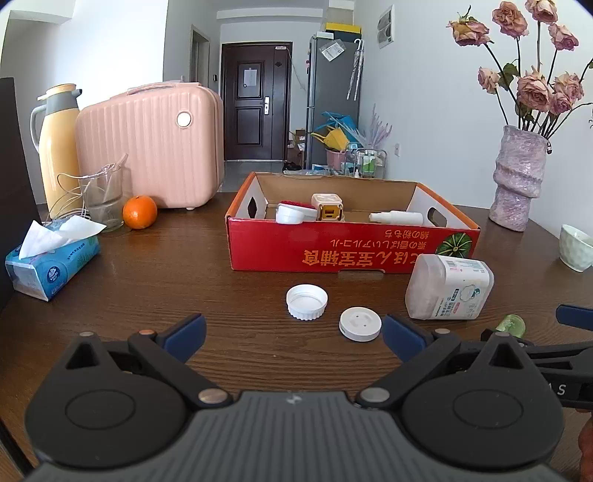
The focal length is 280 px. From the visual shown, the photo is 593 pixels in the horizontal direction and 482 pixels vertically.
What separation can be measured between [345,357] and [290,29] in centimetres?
484.4

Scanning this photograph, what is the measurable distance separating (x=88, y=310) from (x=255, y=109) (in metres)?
4.59

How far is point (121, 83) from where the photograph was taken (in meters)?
2.00

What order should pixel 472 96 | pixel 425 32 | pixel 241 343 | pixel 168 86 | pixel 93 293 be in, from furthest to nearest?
pixel 425 32 > pixel 472 96 > pixel 168 86 > pixel 93 293 > pixel 241 343

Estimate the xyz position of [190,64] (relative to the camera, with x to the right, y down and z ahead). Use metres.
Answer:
(-1.266, -2.213, 2.651)

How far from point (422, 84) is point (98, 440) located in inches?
69.92

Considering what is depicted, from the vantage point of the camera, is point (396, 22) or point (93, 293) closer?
point (93, 293)

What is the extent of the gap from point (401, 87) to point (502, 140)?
1418 millimetres

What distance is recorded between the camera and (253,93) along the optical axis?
4037mm

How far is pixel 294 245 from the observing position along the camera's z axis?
0.31 m

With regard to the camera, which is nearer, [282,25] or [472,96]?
[472,96]

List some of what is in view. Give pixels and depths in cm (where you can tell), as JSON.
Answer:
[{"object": "flat white disc", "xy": [360, 323], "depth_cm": 24.8}, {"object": "red cardboard box", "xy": [348, 248], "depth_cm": 31.7}, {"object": "glass", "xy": [102, 198]}, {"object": "white screw cap", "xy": [307, 301], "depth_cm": 26.7}, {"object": "pink suitcase", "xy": [156, 145], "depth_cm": 42.4}, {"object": "tissue pack", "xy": [48, 260]}]

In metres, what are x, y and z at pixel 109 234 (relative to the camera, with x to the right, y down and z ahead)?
(-0.325, -0.022, 0.408)

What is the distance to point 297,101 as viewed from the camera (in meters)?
4.12

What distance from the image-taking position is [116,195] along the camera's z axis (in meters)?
0.41

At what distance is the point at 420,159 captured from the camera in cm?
143.4

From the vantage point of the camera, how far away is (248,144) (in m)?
4.46

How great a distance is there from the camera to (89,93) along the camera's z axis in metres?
1.98
